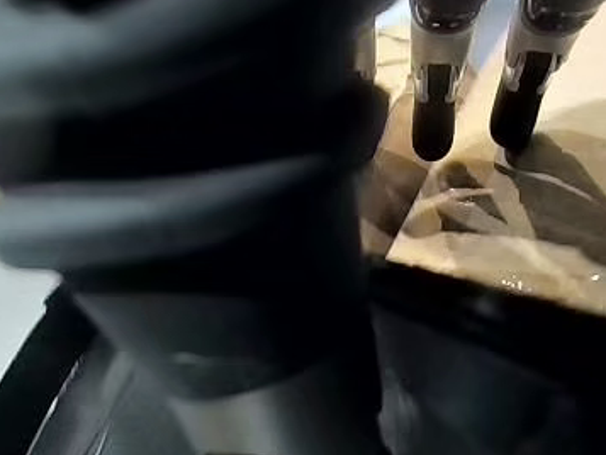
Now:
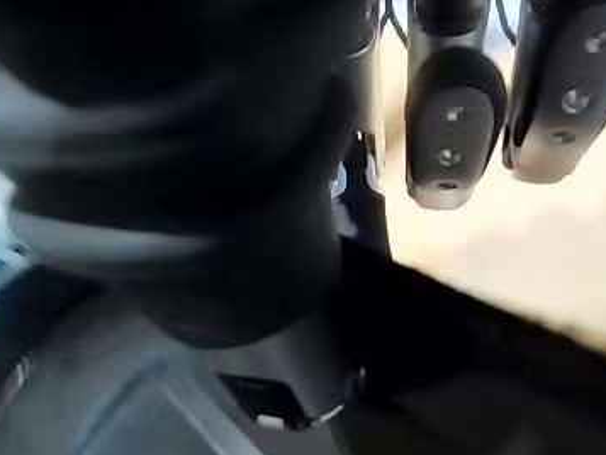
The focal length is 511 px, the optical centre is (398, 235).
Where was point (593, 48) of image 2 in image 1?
moved
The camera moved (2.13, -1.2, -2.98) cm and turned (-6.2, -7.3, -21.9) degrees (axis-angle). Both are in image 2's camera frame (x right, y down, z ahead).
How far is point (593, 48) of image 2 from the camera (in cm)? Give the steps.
Same point in image 1: it moved, so can't triangulate
Depth ≈ 7.4 cm
